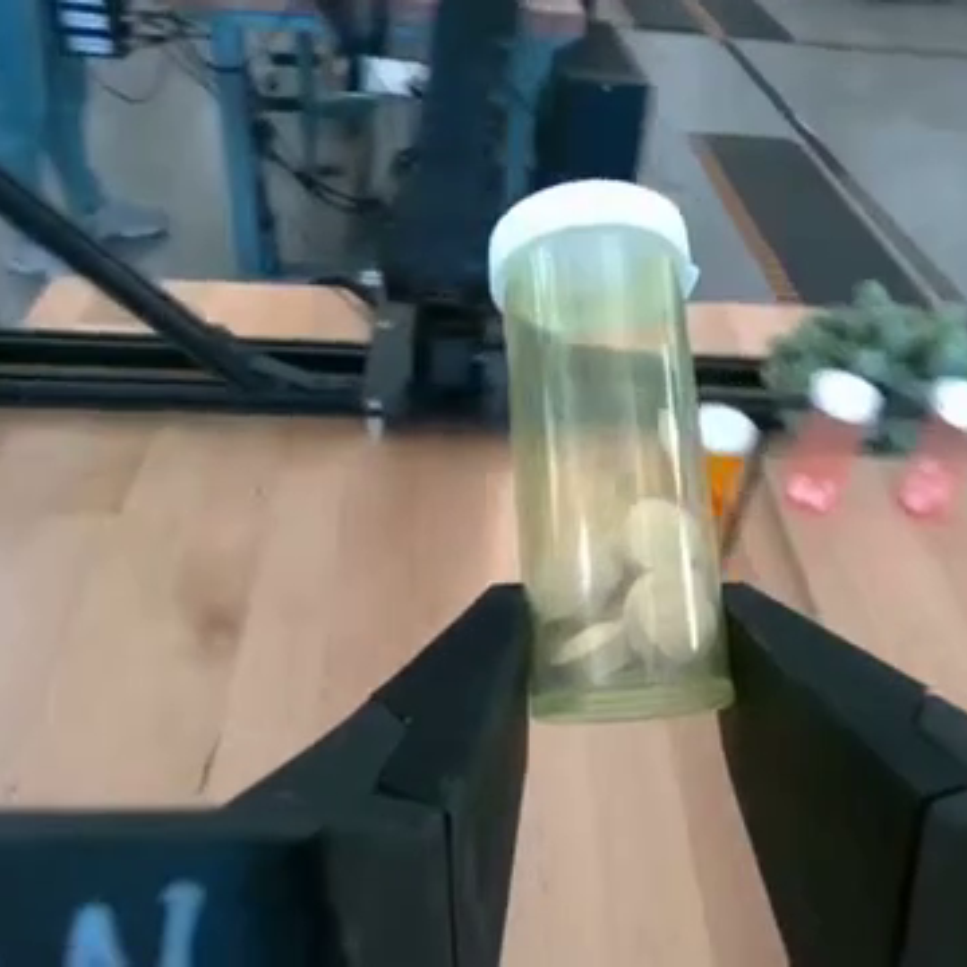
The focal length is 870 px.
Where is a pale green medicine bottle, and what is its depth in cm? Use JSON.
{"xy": [613, 460], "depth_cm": 10.1}
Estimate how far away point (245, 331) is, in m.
0.712
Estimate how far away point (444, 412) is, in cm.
63.5
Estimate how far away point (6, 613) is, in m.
0.489
